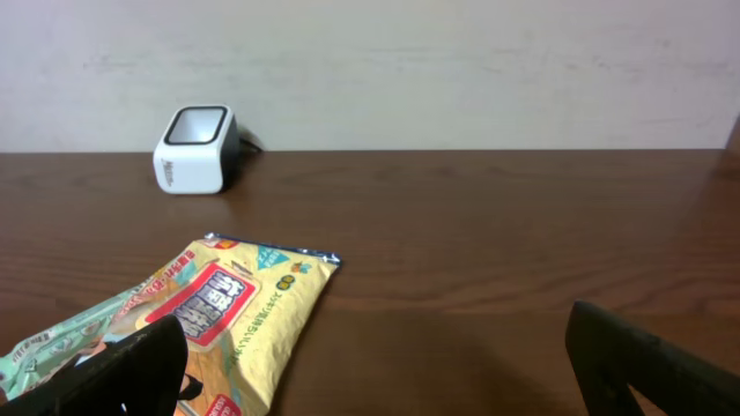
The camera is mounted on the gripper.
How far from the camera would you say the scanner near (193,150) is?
47.0 centimeters
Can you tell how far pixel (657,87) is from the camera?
55.6 centimeters
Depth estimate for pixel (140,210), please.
46.3 centimeters
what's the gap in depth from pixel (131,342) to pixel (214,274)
21.8 centimeters
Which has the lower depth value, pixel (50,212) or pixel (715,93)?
pixel (50,212)
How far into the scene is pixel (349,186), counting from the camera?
50.7 centimeters
